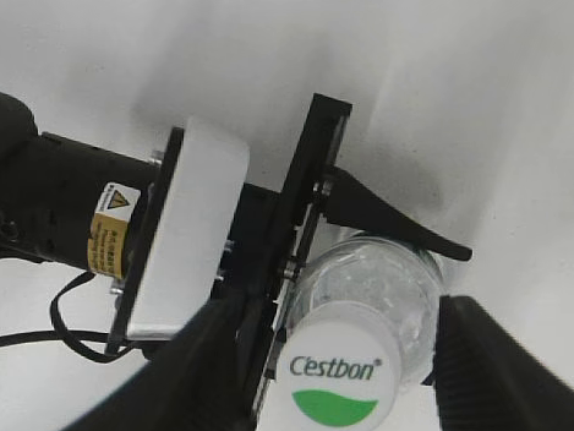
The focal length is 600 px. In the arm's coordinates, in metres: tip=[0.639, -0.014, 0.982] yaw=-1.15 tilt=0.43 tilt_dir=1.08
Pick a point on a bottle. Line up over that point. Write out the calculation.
Bottle: at (362, 311)
Going straight down, the gripper lands at: (366, 309)
Offset right in the image: about -0.001 m
Offset up in the image: about -0.002 m
Image right, in the arm's axes = (cos(yaw), sin(yaw)) = (cos(-1.15), sin(-1.15)) = (0.408, -0.913)
Image up, in the arm's axes = (-sin(yaw), cos(yaw)) = (0.913, 0.408)
Move = offset right * image right + offset up * image up = -0.001 * (0.408, -0.913) + (-0.002) * (0.913, 0.408) = (-0.002, 0.000) m
Target = tip + move = (0.639, -0.014) + (-0.002, 0.000) = (0.637, -0.014) m
Length of the move = sqrt((-0.002)^2 + 0.000^2) = 0.002 m
Lined up already (within 0.02 m)? 0.002 < 0.02, so yes
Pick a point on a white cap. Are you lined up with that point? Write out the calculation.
White cap: at (338, 361)
Going straight down, the gripper lands at: (366, 309)
Offset right in the image: about -0.005 m
Offset up in the image: about -0.012 m
Image right, in the arm's axes = (cos(yaw), sin(yaw)) = (cos(-1.15), sin(-1.15)) = (0.408, -0.913)
Image up, in the arm's axes = (-sin(yaw), cos(yaw)) = (0.913, 0.408)
Move = offset right * image right + offset up * image up = -0.005 * (0.408, -0.913) + (-0.012) * (0.913, 0.408) = (-0.013, 0.000) m
Target = tip + move = (0.639, -0.014) + (-0.013, 0.000) = (0.626, -0.014) m
Length of the move = sqrt((-0.013)^2 + 0.000^2) = 0.013 m
Lined up (within 0.02 m)? 0.013 < 0.02, so yes
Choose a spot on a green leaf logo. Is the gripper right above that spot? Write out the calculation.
Green leaf logo: at (331, 409)
Going straight down, the gripper lands at: (366, 309)
Offset right in the image: about -0.007 m
Offset up in the image: about -0.024 m
Image right, in the arm's axes = (cos(yaw), sin(yaw)) = (cos(-1.15), sin(-1.15)) = (0.408, -0.913)
Image up, in the arm's axes = (-sin(yaw), cos(yaw)) = (0.913, 0.408)
Move = offset right * image right + offset up * image up = -0.007 * (0.408, -0.913) + (-0.024) * (0.913, 0.408) = (-0.025, -0.003) m
Target = tip + move = (0.639, -0.014) + (-0.025, -0.003) = (0.614, -0.017) m
Length of the move = sqrt((-0.025)^2 + (-0.003)^2) = 0.025 m
Lined up (within 0.02 m)? 0.025 >= 0.02, so no
